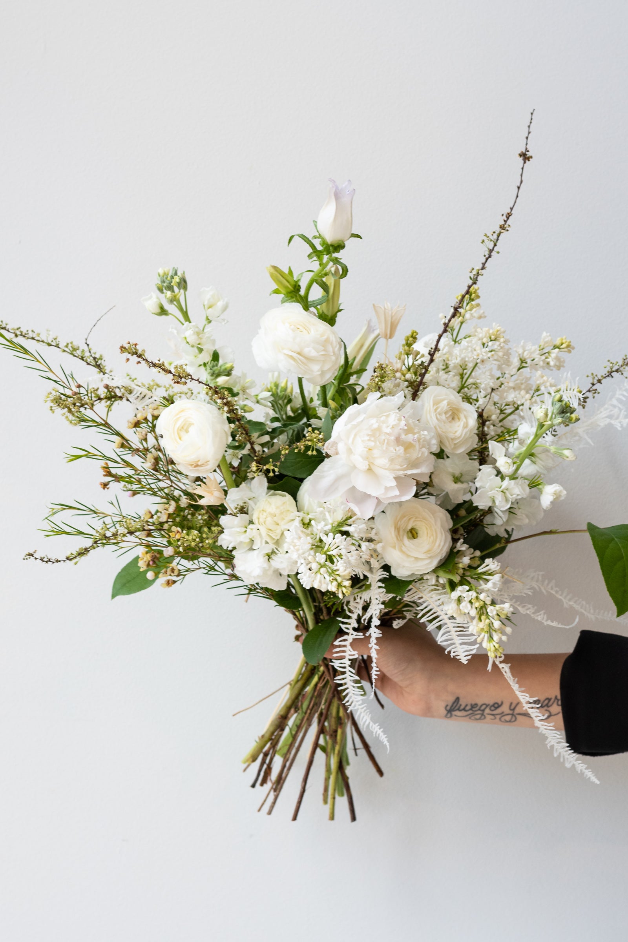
The breadth of the bundle of stems is about 11.0 cm.
The direct distance between the bare twig at (486, 259) and the bundle of stems at (293, 735) works out to 48.5 cm.
The bleached fern frond at (353, 683) appears at a camera distance of 71.3 cm.
Seen from the camera, the bare twig at (486, 259) lies at a depth of 61.9 cm.
